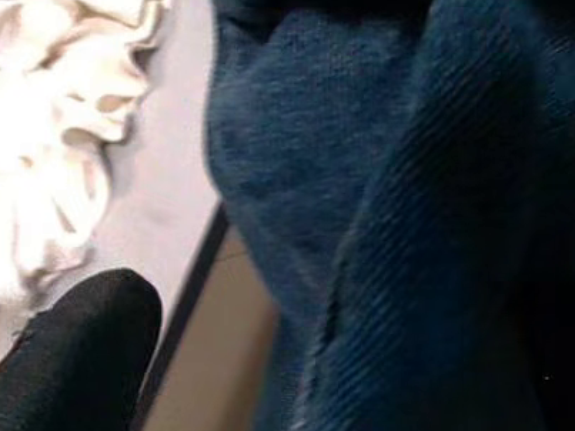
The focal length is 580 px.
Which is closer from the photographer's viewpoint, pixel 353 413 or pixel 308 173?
pixel 353 413

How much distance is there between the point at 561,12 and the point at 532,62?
12mm

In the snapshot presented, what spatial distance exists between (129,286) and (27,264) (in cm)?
29.3

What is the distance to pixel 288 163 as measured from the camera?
0.092 m

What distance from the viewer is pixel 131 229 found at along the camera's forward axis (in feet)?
1.157

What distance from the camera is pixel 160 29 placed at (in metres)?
0.417

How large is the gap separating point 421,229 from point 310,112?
0.032m

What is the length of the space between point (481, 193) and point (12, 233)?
0.364 m

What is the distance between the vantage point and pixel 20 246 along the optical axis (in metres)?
0.366

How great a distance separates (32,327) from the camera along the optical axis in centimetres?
7.8

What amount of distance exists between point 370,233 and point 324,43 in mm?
37

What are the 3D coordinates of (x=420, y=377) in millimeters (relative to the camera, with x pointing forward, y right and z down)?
(67, 16, 19)

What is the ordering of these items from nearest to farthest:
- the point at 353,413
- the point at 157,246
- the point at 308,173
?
the point at 353,413
the point at 308,173
the point at 157,246

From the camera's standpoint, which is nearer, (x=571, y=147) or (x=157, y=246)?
(x=571, y=147)

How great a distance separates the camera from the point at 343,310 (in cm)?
6.5

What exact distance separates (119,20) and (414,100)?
391 millimetres

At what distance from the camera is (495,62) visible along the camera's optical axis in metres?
0.067

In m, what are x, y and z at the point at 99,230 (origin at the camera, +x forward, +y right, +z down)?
(0.370, -0.121, 0.010)

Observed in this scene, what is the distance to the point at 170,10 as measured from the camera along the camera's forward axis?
0.419 m

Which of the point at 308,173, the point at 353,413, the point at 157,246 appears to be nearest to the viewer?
the point at 353,413

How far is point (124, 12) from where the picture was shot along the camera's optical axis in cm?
41.2

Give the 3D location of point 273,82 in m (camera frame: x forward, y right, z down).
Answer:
(0.092, -0.002, -0.021)
